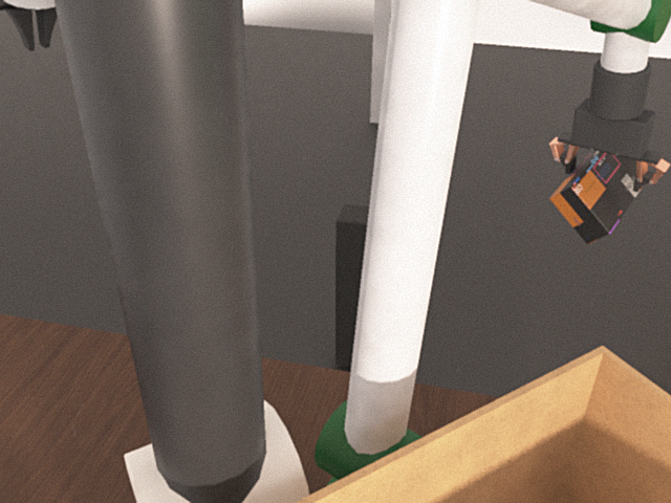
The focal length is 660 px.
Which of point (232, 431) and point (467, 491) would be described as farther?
point (467, 491)

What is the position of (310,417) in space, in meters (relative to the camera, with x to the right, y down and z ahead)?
(-0.028, 0.188, 0.751)

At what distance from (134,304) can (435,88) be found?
0.215 meters

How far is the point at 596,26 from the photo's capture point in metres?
0.780

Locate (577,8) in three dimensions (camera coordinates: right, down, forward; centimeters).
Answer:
(21.2, -21.3, 57.4)

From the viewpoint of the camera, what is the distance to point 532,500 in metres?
0.593

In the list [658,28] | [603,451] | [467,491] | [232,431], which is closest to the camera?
[232,431]

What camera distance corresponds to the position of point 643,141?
2.719 feet

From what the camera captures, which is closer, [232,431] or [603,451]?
[232,431]

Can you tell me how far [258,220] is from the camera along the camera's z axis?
2524mm

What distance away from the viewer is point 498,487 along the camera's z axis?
541 mm

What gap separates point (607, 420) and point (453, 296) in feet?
5.289

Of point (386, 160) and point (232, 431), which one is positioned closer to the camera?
point (232, 431)

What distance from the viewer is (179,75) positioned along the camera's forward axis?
0.266m

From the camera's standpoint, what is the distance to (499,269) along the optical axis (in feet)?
7.423

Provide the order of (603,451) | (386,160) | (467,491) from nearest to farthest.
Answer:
(386,160) → (467,491) → (603,451)

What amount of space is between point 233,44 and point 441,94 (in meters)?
0.165

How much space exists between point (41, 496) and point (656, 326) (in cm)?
186.4

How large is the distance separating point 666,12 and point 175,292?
688mm

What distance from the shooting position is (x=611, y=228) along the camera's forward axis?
0.861 metres

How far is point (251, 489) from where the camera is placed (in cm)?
45.7

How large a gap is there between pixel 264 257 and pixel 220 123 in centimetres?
204.3

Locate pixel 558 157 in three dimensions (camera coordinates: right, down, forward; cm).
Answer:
(31.4, -13.2, 92.5)
